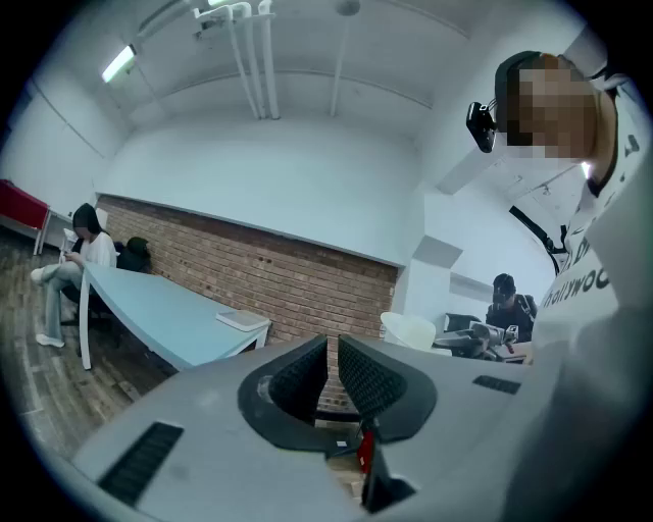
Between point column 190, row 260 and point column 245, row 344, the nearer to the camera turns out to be point column 245, row 344.
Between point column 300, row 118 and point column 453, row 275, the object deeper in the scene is point column 300, row 118.
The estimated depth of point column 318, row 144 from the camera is 1.3 meters.
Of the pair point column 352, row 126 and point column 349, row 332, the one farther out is point column 352, row 126.
